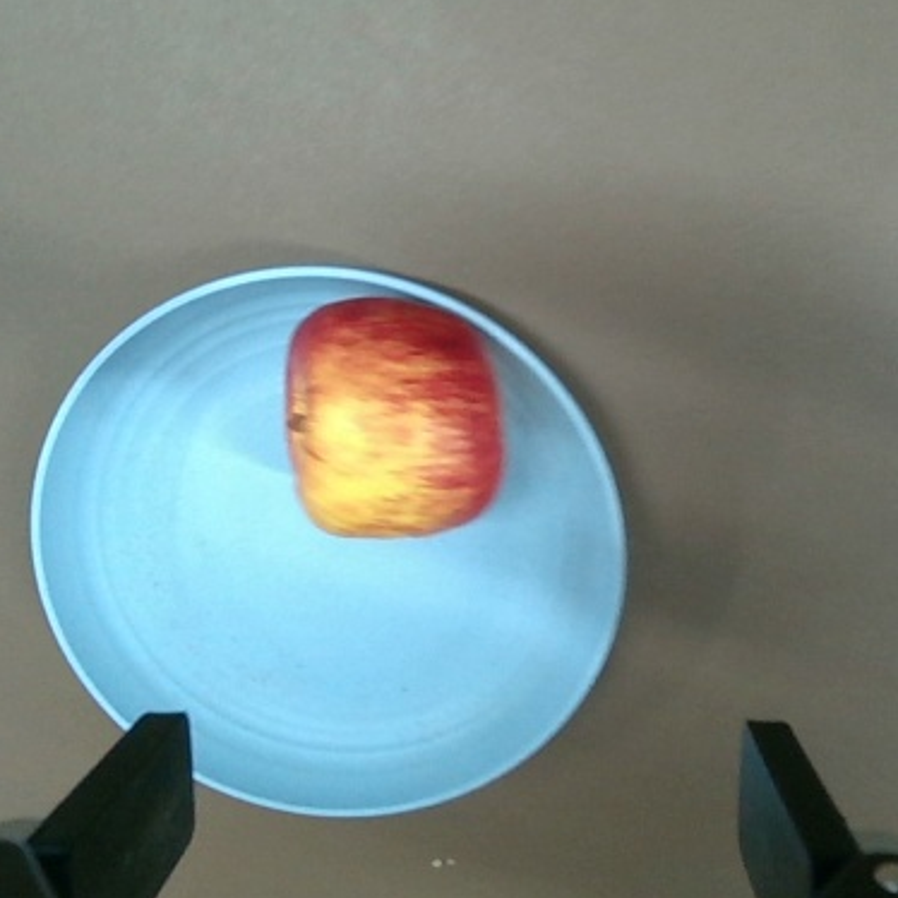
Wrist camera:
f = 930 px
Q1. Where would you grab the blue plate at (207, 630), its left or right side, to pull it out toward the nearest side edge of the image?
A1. left

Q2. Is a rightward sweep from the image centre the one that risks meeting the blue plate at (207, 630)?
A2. no

